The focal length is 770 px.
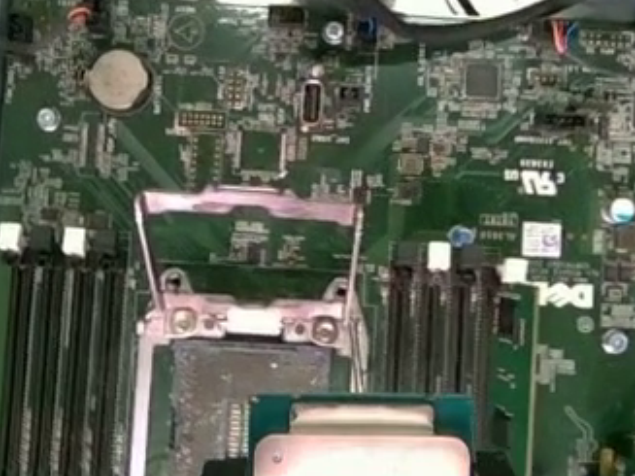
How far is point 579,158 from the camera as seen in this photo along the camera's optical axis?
26.1cm

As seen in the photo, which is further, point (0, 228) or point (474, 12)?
point (474, 12)

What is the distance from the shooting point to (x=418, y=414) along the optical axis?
0.158 m

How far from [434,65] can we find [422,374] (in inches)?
4.07

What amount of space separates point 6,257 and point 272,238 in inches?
3.38

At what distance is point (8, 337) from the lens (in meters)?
0.254

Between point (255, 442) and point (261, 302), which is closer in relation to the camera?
point (255, 442)

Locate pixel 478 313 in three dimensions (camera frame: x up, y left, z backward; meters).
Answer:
(-0.024, -0.053, -0.255)

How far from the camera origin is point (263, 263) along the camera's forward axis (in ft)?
0.849

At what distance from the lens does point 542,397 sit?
0.261 meters

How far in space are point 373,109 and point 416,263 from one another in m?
0.054

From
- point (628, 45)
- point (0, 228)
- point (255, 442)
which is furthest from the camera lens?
point (628, 45)

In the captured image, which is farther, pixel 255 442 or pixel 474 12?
pixel 474 12

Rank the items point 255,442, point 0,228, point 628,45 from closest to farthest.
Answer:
1. point 255,442
2. point 0,228
3. point 628,45

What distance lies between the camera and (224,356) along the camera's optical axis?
25.6 cm

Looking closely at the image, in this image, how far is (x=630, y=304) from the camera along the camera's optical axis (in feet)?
0.857

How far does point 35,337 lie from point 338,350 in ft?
0.326

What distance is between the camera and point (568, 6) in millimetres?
251

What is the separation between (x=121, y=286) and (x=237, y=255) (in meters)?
0.040

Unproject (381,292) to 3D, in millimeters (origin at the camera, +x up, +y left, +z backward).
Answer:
(-18, -21, -258)

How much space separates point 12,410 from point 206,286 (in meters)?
0.074

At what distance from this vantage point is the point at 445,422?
6.23 inches

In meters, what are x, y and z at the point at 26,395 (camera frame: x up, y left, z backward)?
(-0.051, 0.095, -0.256)
